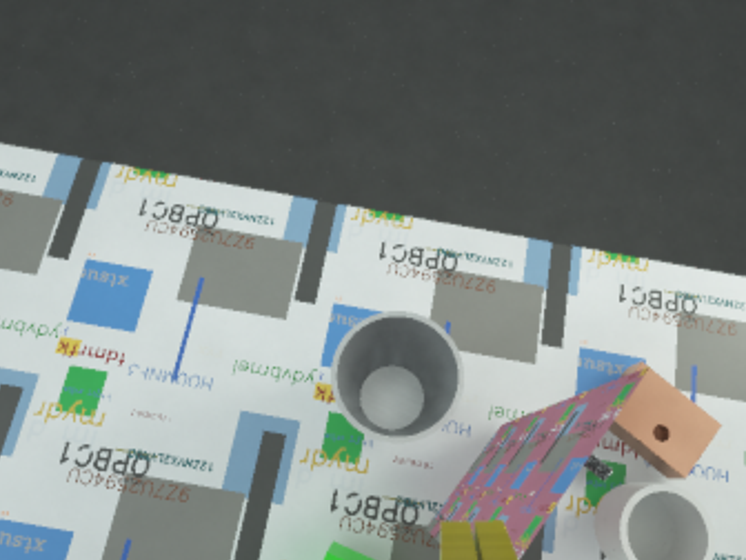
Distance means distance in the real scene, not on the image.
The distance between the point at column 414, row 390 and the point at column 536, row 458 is 15.1 cm.
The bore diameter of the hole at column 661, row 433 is 1.1 cm.
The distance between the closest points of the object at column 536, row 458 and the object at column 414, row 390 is 3.3 cm.
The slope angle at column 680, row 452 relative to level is 0°.
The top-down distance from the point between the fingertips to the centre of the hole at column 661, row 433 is 16.3 cm.
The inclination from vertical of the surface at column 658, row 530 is 90°.
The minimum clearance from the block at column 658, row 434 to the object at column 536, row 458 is 4.2 cm.
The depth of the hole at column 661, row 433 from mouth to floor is 0.9 cm.
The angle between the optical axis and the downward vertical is 20°.
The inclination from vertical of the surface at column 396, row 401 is 90°.
